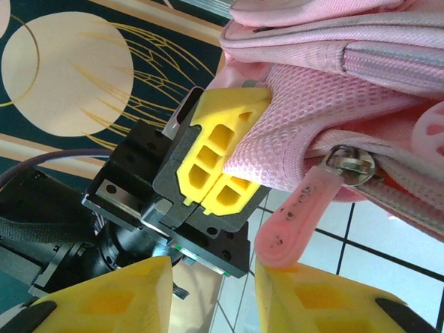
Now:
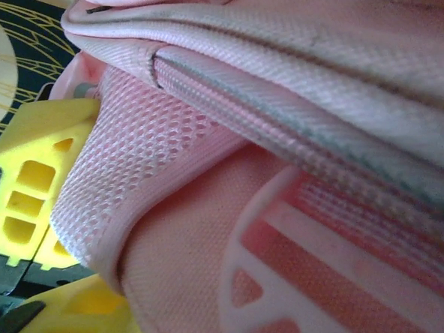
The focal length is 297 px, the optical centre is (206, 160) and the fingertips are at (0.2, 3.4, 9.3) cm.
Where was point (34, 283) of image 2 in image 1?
[191, 227]
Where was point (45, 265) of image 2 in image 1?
[207, 210]
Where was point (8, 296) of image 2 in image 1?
[173, 231]
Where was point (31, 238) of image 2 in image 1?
[204, 185]
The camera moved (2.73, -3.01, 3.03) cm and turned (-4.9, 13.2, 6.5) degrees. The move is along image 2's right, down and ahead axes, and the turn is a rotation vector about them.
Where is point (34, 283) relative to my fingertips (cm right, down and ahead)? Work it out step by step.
In image 1: (191, 227)
Lens distortion: small
Without the rotation = (191, 227) rotated by (4.9, -13.2, -6.5) degrees = (128, 208)
Parallax in x = 128 - 34 = 94 px
Pixels from centre = 128 - 206 = -78 px
Depth = (focal length * move right - pixels from centre * move ahead) / parallax = (297 * 2.73 - (-78) * 3.03) / 94 = (810.81 - (-236.34)) / 94 = 1047.15 / 94 = 11.1 cm
Right of the camera = (x - centre x) * depth / focal length = (34 - 206) * 11.1 / 297 = -6.4 cm
Down from the camera = (y - centre y) * depth / focal length = (283 - 160) * 11.1 / 297 = 4.6 cm
From the fingertips = (right, down, depth) - fingertips = (-6.4, 4.6, 11.1) - (0.2, 3.4, 9.3) = (-6.6, 1.2, 1.8) cm
If I closed now, would that point be between the fingertips? no
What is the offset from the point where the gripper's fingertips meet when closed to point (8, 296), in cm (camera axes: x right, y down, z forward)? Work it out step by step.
In image 1: (173, 231)
Lens distortion: small
Without the rotation = (173, 231) rotated by (4.9, -13.2, -6.5) degrees = (109, 215)
Parallax in x = 109 - 8 = 101 px
Pixels from centre = 109 - 206 = -97 px
Depth = (focal length * move right - pixels from centre * move ahead) / parallax = (297 * 2.73 - (-97) * 3.03) / 101 = (810.81 - (-293.91)) / 101 = 1104.72 / 101 = 10.9 cm
Right of the camera = (x - centre x) * depth / focal length = (8 - 206) * 10.9 / 297 = -7.3 cm
Down from the camera = (y - centre y) * depth / focal length = (296 - 160) * 10.9 / 297 = 5.0 cm
From the fingertips = (right, down, depth) - fingertips = (-7.3, 5.0, 10.9) - (0.2, 3.4, 9.3) = (-7.5, 1.6, 1.6) cm
If I closed now, would that point be between the fingertips? no
